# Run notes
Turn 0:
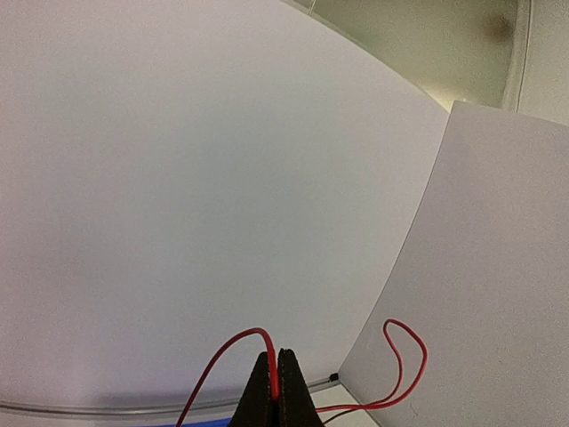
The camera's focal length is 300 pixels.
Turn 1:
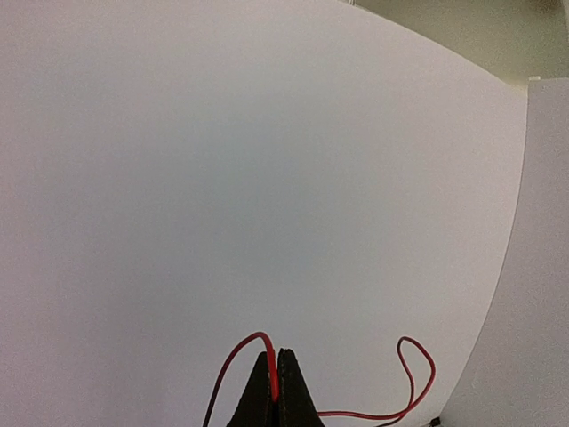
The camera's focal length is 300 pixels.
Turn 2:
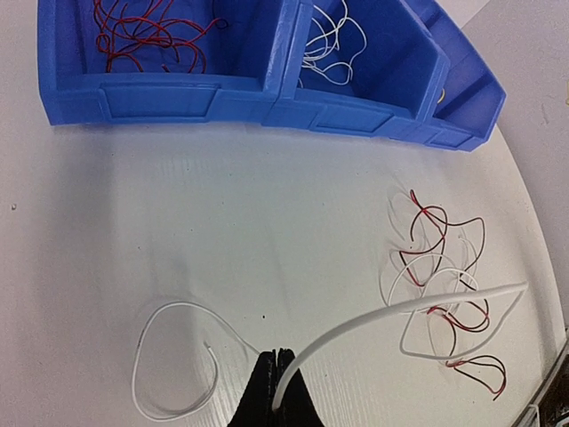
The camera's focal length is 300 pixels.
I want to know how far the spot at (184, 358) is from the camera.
16.0 cm
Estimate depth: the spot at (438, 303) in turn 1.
54.9 cm
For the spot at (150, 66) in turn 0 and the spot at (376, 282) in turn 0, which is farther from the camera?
the spot at (376, 282) in turn 0
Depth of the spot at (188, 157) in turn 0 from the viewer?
46.9 cm
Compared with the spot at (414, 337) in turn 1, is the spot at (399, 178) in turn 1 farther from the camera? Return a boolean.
false
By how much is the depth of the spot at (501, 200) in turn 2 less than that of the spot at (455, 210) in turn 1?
12.1 cm
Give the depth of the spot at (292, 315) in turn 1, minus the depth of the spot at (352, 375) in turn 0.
-44.0 cm
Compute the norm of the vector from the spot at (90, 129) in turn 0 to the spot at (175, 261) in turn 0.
27.1 cm
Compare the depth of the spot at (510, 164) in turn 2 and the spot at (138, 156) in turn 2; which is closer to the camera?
the spot at (138, 156) in turn 2
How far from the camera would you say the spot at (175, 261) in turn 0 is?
51.8 cm
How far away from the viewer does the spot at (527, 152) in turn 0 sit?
55.5 cm
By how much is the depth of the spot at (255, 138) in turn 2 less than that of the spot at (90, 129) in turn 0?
13.3 cm
